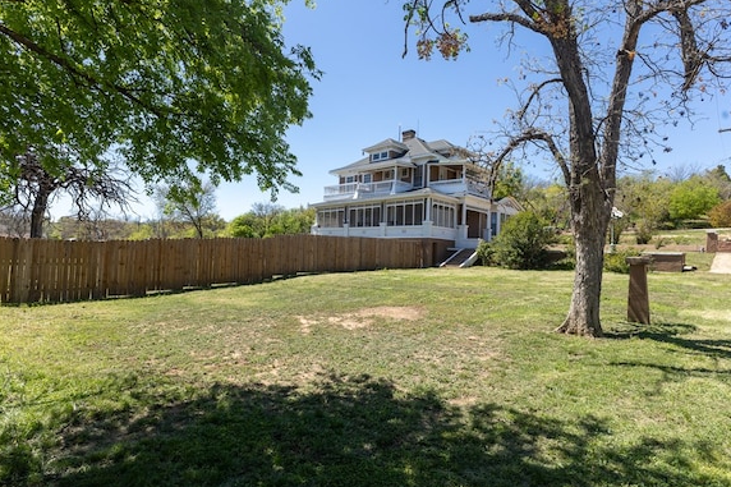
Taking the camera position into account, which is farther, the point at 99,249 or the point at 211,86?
the point at 99,249

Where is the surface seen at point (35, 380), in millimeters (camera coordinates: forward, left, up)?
(4323, 3578, -1482)

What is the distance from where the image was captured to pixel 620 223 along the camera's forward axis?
21.5 meters

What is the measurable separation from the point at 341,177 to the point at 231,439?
1227 inches

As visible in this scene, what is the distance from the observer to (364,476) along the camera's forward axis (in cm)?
266

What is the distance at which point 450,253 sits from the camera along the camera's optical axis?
25.7 metres

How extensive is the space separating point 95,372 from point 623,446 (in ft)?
17.7

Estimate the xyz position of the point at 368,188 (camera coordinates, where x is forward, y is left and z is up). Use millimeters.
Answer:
(29352, -239, 4025)

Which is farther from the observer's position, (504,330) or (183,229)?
(183,229)

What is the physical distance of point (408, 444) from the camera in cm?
312

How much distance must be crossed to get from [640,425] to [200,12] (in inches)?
194

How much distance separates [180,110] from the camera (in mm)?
3885

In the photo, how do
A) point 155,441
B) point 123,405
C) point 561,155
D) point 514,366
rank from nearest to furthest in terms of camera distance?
point 155,441, point 123,405, point 514,366, point 561,155

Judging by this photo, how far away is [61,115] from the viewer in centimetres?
344

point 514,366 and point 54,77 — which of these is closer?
point 54,77

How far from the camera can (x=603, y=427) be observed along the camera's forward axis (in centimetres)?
343

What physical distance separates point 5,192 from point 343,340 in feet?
14.9

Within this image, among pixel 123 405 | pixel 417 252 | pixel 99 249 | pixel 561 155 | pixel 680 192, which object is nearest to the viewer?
pixel 123 405

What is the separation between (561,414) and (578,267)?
11.6ft

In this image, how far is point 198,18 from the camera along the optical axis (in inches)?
120

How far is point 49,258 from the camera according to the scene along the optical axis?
1019 centimetres

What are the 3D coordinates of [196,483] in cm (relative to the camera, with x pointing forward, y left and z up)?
(253, 107, -152)

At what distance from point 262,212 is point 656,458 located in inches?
1945
